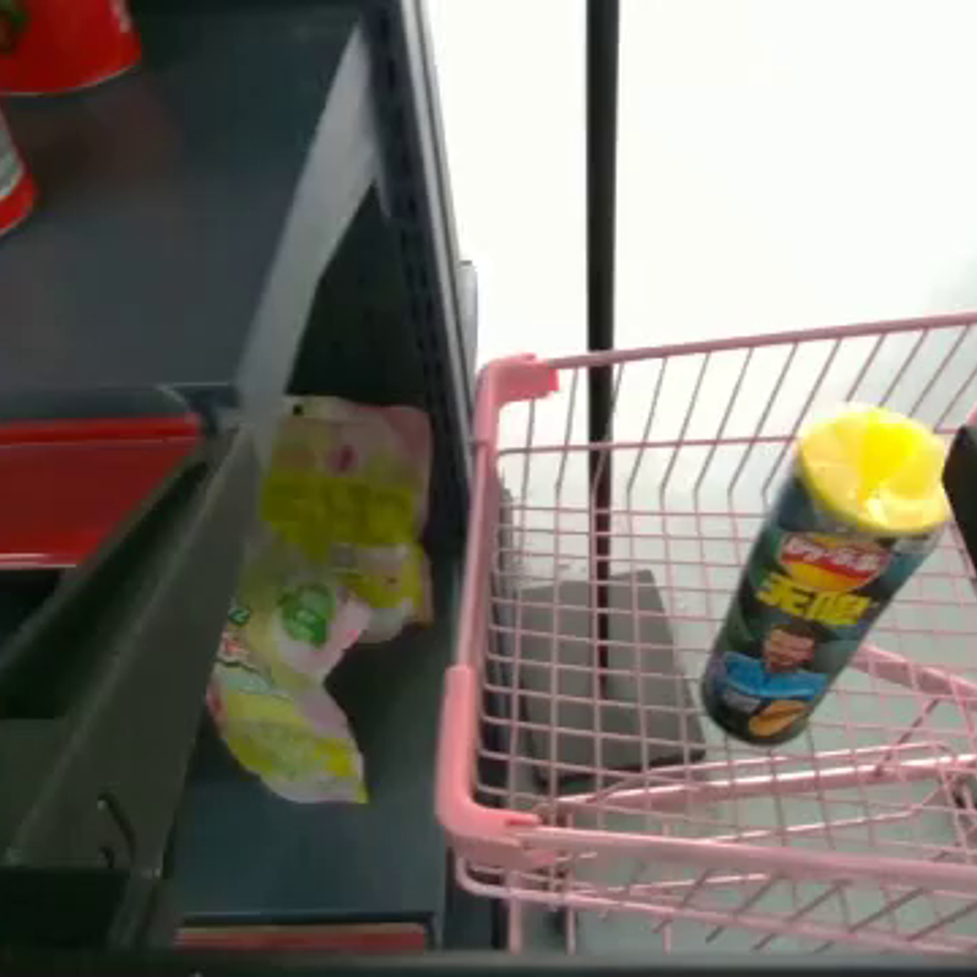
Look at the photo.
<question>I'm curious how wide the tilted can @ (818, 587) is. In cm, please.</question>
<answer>Roughly 6.7 cm.</answer>
